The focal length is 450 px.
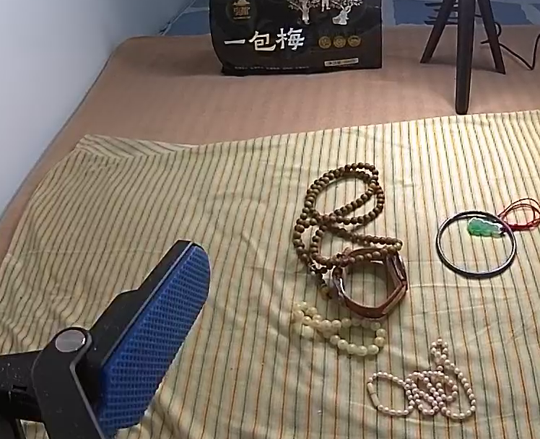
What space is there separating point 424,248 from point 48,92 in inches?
20.93

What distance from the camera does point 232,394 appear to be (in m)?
0.317

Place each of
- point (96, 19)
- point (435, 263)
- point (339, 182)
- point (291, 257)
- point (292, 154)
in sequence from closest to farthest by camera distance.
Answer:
point (435, 263) < point (291, 257) < point (339, 182) < point (292, 154) < point (96, 19)

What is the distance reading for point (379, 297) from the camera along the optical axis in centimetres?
34.5

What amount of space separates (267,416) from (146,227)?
8.68 inches

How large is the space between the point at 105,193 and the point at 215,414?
0.898 ft

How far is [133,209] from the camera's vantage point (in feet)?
1.498

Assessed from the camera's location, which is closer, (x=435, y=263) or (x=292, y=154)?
(x=435, y=263)

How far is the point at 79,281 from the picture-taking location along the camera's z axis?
0.406 metres

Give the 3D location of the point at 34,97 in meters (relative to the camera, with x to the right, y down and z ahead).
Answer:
(-0.335, -0.142, 0.538)

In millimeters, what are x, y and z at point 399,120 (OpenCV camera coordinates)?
(150, -115, 492)

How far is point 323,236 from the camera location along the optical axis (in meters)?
0.397

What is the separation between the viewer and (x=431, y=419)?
0.271m

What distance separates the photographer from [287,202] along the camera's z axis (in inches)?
17.13

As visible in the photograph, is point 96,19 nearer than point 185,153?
No

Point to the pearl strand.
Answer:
[429,388]

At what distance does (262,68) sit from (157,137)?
180 mm

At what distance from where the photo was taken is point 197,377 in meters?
0.330
